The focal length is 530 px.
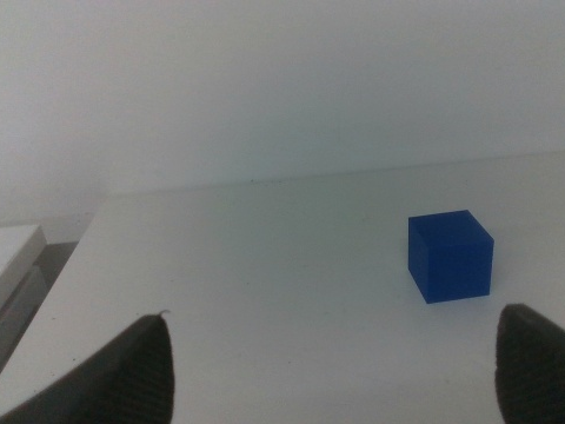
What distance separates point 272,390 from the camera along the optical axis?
350 mm

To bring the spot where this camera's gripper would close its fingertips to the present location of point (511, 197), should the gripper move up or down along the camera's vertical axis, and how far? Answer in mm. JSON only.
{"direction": "up", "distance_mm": 44}

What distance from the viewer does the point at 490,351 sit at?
1.158 ft

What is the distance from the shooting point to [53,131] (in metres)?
0.612

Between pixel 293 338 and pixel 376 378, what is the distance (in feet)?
0.231

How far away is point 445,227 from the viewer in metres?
0.399

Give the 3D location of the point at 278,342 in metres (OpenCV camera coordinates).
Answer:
(-0.003, 0.095, 0.389)

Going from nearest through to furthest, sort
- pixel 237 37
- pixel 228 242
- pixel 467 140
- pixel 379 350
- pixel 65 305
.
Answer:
pixel 379 350
pixel 65 305
pixel 228 242
pixel 237 37
pixel 467 140

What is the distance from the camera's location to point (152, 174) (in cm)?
63.6

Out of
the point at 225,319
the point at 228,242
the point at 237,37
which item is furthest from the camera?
the point at 237,37

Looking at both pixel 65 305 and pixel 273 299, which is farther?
pixel 65 305

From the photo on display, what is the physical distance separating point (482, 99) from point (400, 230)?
208 millimetres

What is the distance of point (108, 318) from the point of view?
0.438 meters

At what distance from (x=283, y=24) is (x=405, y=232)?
25.2 centimetres

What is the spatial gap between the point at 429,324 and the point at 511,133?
33.4 centimetres

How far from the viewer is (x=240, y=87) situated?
23.20 inches

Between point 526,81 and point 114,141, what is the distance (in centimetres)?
47.0

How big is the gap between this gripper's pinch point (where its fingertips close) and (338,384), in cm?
24.4

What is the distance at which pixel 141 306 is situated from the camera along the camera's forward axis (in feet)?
1.466

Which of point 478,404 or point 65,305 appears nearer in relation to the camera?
point 478,404

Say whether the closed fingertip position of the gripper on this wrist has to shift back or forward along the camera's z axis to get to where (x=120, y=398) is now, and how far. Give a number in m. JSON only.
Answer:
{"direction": "back", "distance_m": 0.025}

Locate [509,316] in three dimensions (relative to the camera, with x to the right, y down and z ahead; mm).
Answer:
(47, 22, 108)

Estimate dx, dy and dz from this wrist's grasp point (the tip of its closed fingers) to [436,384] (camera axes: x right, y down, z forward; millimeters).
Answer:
(86, 81, 217)

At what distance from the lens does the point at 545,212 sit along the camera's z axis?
1.646 feet

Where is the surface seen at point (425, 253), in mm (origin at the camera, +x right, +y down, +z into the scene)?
(106, 31, 387)

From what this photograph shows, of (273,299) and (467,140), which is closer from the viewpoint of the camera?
(273,299)

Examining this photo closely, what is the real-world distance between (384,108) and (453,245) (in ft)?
0.869
